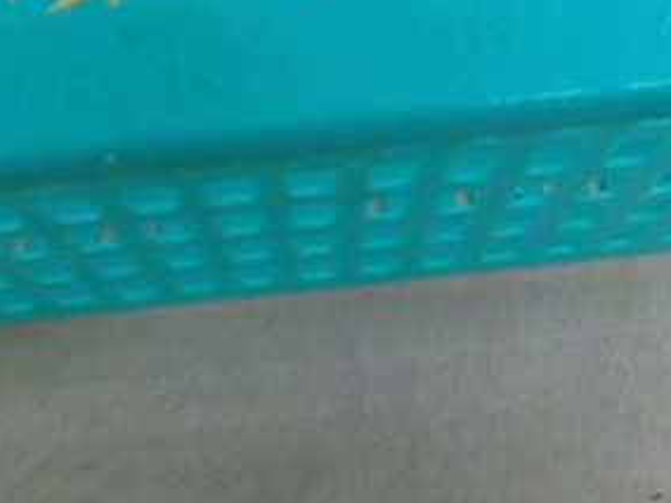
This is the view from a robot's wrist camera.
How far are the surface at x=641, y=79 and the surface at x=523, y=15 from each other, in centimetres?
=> 1.1 cm.
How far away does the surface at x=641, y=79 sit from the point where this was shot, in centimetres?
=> 7.5 cm.
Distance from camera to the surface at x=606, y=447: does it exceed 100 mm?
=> Yes.
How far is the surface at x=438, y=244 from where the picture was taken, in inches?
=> 6.1 in.
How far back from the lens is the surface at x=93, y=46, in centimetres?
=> 7.3 cm.
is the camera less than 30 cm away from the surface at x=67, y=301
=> Yes.
